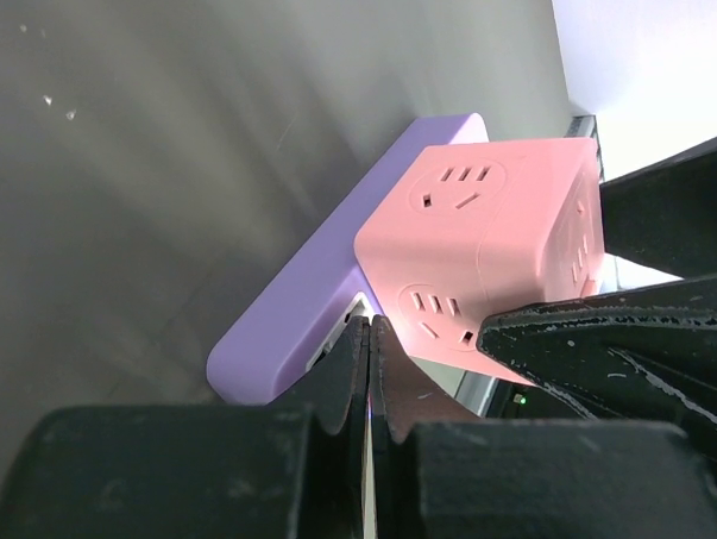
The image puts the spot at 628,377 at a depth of 108 mm.
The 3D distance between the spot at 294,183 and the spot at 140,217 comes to 57 mm.
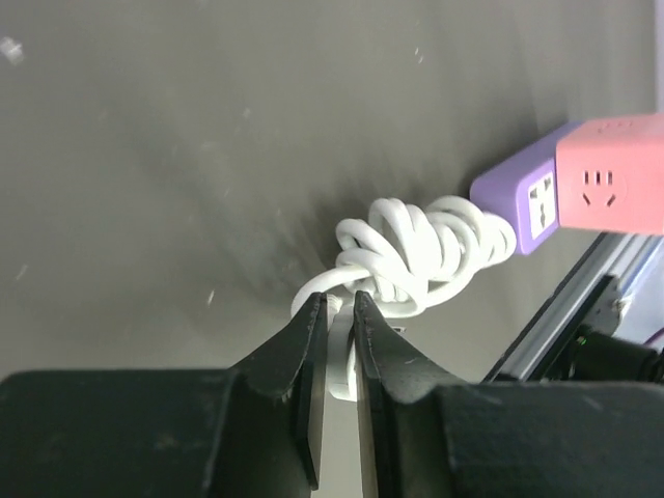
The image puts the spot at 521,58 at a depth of 286 mm.
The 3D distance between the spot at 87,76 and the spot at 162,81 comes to 25 mm.
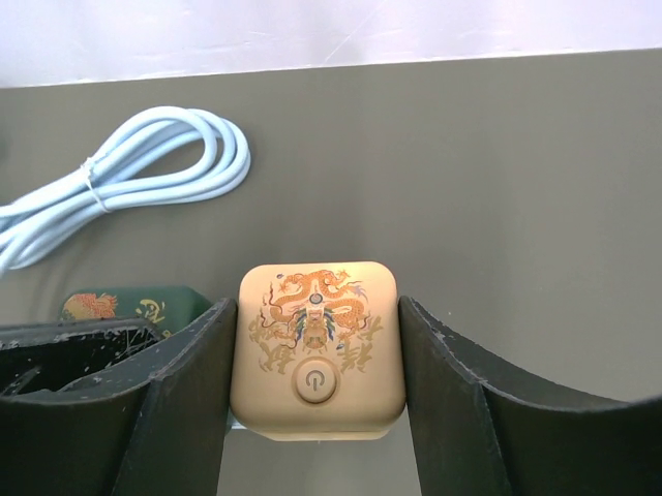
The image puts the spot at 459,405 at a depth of 79 mm.
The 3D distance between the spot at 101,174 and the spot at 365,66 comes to 181 mm.
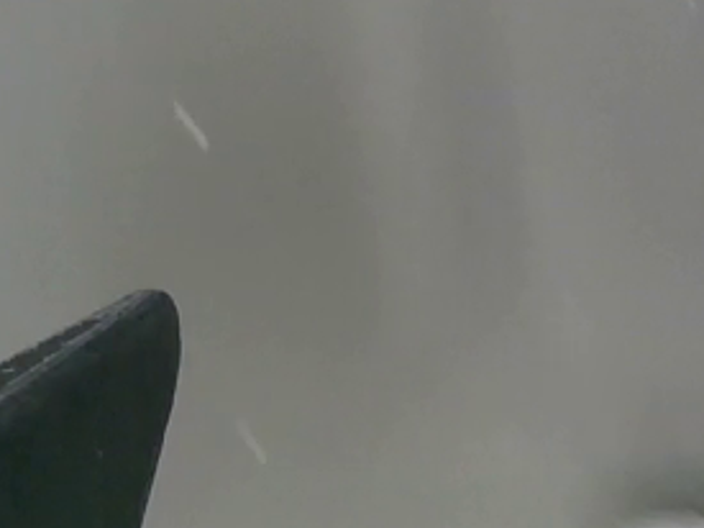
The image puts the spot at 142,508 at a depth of 144 mm.
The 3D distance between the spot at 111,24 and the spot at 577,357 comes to 194 mm.
